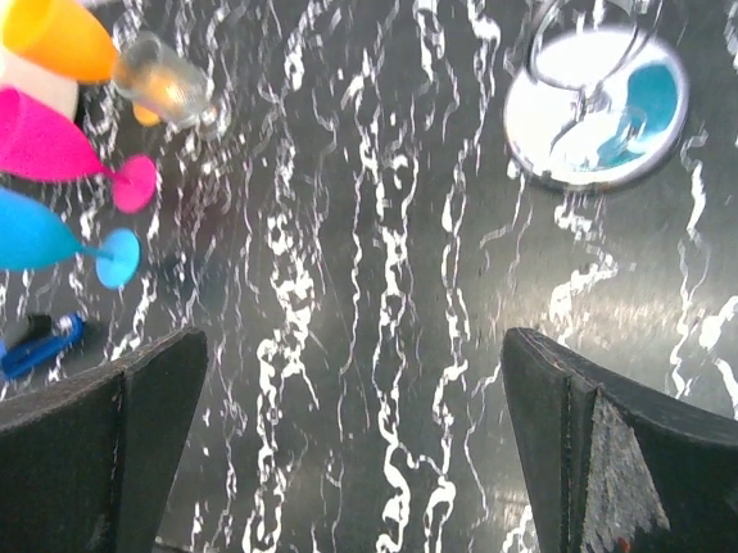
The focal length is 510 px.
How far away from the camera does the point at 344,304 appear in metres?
0.489

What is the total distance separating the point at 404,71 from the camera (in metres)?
0.512

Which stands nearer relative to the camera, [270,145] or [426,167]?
[426,167]

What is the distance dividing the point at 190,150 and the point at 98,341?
0.261m

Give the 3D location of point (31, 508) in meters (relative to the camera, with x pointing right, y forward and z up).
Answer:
(-0.048, 0.072, -0.033)

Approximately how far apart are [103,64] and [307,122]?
0.798ft

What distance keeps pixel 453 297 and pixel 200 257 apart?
0.301m

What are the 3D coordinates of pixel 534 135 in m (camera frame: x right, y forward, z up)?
(0.140, 0.423, 0.119)

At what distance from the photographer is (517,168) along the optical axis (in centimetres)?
44.1

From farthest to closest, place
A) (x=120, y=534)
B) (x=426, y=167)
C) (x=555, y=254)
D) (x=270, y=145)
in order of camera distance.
1. (x=270, y=145)
2. (x=426, y=167)
3. (x=555, y=254)
4. (x=120, y=534)

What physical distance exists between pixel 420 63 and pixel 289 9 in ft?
0.655

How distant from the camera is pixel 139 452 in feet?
0.344

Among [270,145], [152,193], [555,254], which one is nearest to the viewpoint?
[555,254]

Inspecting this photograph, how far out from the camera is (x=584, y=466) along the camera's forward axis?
0.093 metres

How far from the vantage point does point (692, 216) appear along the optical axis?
37.7cm

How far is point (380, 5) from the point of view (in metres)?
0.542

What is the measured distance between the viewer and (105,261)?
0.643 m

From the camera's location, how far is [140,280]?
2.010 feet

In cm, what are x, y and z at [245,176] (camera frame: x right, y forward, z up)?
(-13.9, 57.5, 11.3)

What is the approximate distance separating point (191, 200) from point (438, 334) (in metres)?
0.344

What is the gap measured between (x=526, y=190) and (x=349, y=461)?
28.8 cm

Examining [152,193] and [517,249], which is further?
[152,193]

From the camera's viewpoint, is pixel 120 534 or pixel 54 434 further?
pixel 120 534
